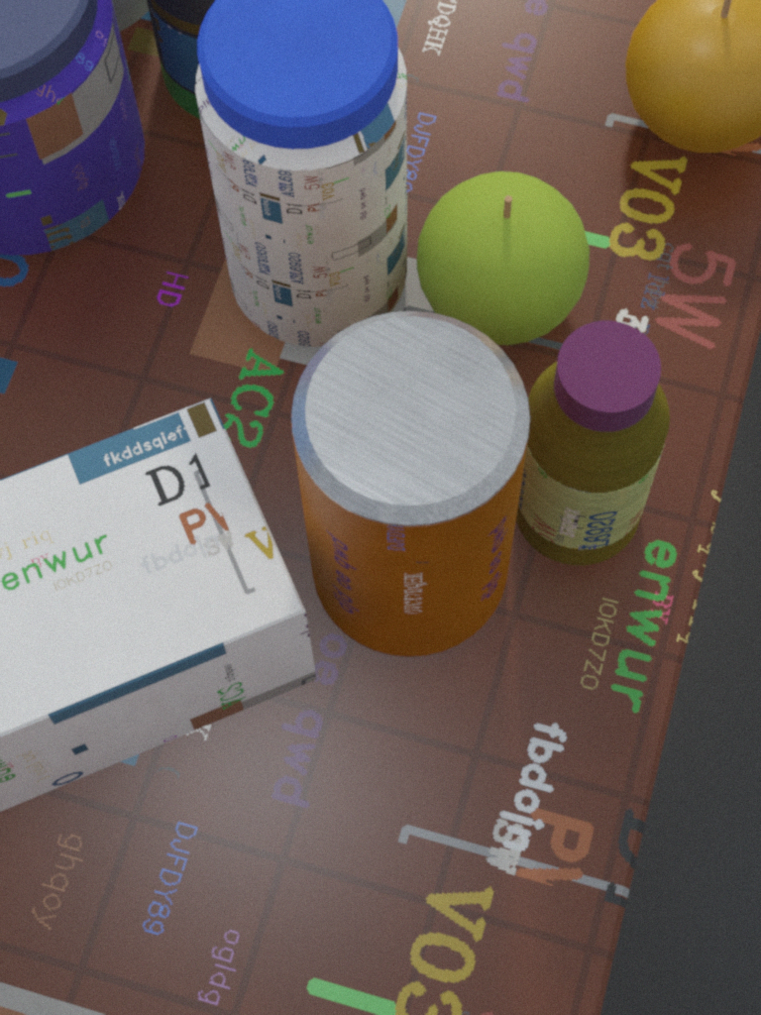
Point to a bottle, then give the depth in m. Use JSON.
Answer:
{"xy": [593, 444], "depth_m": 0.511}

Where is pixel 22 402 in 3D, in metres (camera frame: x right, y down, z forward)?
(-0.127, -0.037, 0.614)

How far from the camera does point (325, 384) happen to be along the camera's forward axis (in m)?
0.478

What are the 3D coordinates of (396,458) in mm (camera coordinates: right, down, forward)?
(4, -13, 469)

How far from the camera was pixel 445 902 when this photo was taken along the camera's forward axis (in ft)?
1.780

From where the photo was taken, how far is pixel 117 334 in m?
0.624

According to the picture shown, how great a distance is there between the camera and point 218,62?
50.5 centimetres

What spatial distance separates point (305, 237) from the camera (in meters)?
0.548

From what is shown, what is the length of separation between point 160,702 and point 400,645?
0.270 feet

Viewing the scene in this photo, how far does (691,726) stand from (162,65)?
1.011 meters

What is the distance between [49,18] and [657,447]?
0.237 metres

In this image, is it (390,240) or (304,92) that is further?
(390,240)

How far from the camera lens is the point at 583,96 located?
26.07 inches

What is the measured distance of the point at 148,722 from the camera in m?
0.538

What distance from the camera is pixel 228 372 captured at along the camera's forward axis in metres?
0.618

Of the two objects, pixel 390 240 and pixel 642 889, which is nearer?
pixel 390 240

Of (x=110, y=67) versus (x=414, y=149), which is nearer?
(x=110, y=67)

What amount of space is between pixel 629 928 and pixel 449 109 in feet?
3.164
